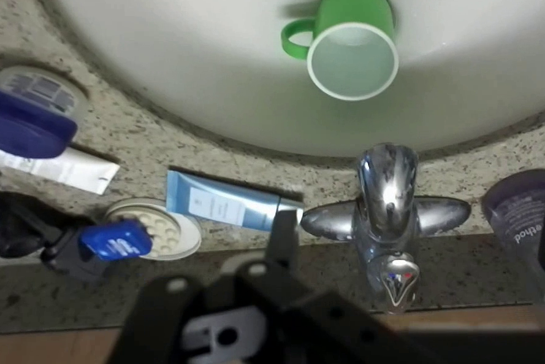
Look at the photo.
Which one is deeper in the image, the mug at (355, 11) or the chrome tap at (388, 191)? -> The mug, I'd say.
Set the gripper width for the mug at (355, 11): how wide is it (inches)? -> I'd say 3.5 inches.
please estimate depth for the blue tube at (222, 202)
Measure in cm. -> Approximately 38.7 centimeters.
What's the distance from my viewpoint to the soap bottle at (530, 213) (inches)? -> 14.5 inches, roughly.
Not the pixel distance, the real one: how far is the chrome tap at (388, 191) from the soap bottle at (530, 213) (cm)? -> Somewhere around 14.4 centimeters.
